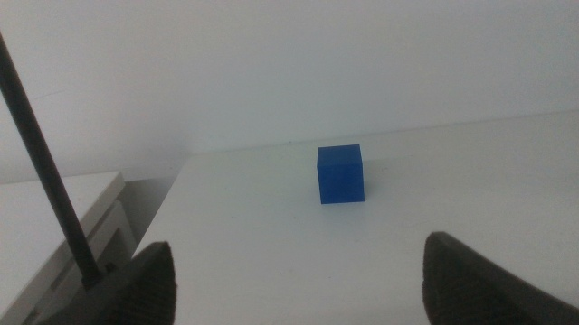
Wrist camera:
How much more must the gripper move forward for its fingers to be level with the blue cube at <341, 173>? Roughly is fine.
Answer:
Approx. 32cm.
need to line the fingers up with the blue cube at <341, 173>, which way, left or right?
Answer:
Right.
